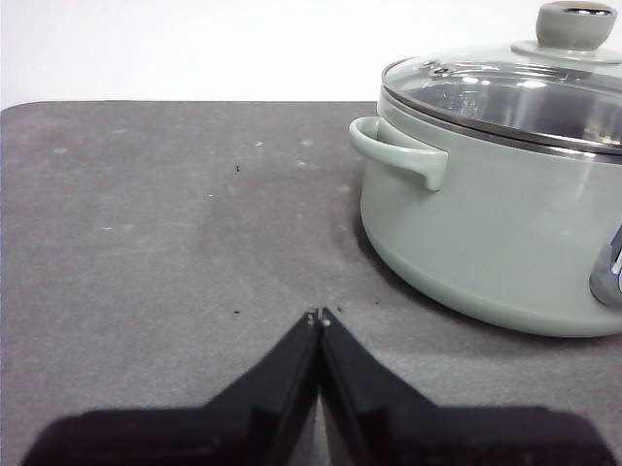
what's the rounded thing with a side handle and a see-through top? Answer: It's a cooking pot with a glass lid.
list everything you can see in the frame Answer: A pot with a glass lid, a dark tabletop, a white background, and the black gripper jaws at the bottom.
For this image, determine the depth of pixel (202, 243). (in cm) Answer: 37.3 centimetres
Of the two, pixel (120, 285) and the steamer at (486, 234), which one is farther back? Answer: Pixel (120, 285)
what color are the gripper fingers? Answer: black
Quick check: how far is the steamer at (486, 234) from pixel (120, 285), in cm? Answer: 25.2 centimetres
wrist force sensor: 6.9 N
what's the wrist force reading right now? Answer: 6.9 N
